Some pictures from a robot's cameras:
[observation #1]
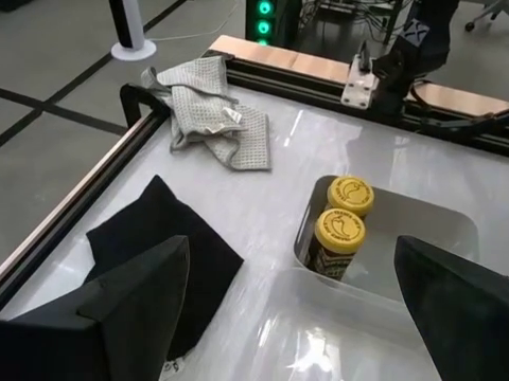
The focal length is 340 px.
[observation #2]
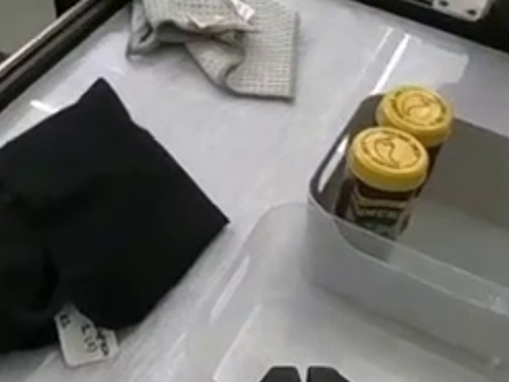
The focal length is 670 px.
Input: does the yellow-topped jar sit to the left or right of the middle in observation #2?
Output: right
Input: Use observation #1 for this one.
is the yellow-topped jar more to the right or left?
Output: right
